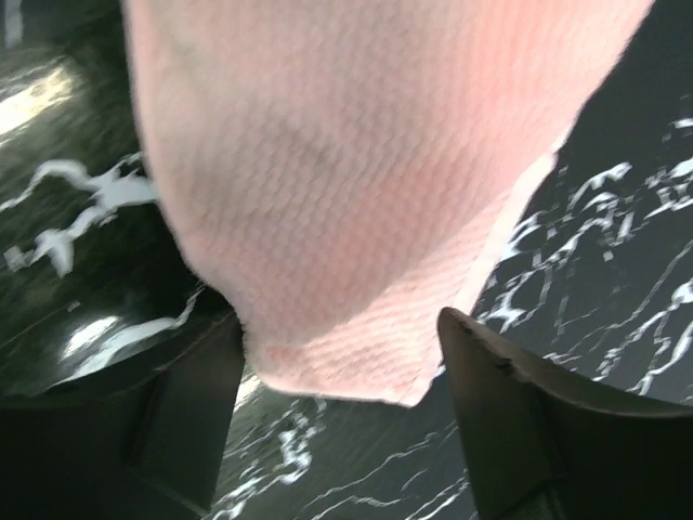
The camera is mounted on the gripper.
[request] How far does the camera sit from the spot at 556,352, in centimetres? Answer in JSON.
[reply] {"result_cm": 23.0}
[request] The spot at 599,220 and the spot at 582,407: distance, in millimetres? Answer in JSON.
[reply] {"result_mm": 171}
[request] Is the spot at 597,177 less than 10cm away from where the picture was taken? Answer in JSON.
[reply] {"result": false}
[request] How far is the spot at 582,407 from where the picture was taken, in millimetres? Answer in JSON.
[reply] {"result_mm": 63}
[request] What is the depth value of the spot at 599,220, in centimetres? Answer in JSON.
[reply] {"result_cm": 20.4}
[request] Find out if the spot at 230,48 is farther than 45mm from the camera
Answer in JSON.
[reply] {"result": true}
